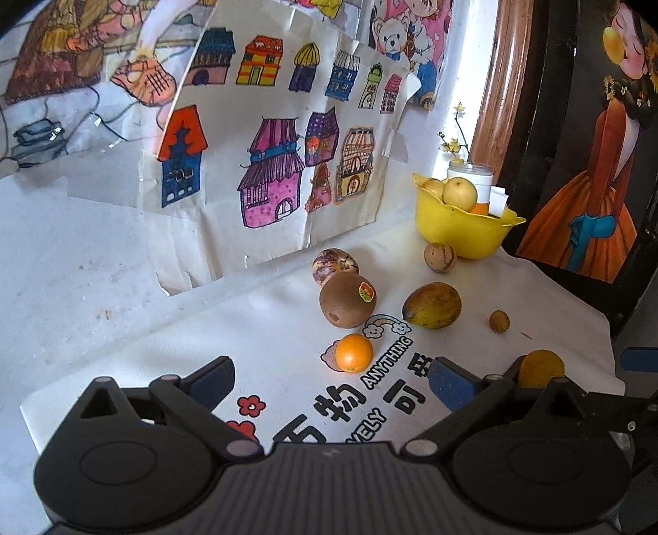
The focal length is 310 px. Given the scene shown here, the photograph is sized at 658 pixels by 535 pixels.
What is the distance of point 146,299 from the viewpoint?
0.24 metres

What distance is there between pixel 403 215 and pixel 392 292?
248 mm

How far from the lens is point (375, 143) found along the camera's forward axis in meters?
0.39

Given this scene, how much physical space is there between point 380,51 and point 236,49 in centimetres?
22.4

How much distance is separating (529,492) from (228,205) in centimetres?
28.7

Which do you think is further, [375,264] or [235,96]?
[375,264]

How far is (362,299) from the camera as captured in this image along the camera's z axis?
0.29m

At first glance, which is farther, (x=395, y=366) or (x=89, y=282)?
(x=395, y=366)

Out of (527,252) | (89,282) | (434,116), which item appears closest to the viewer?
(89,282)

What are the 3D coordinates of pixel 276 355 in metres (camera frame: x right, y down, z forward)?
(-0.050, 0.064, 0.270)

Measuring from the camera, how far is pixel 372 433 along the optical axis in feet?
0.72

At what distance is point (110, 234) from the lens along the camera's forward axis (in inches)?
7.44

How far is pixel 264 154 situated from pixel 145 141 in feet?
0.39

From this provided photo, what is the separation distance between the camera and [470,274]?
464mm

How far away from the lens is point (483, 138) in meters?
0.52

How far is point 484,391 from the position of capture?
0.08m

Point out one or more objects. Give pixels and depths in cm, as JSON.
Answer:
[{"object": "white cloth", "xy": [246, 341], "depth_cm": 27.5}, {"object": "small orange", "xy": [353, 352], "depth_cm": 25.7}, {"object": "kiwi", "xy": [347, 300], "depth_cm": 29.1}]

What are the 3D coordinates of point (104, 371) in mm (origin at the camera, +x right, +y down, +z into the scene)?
(-196, 74, 202)
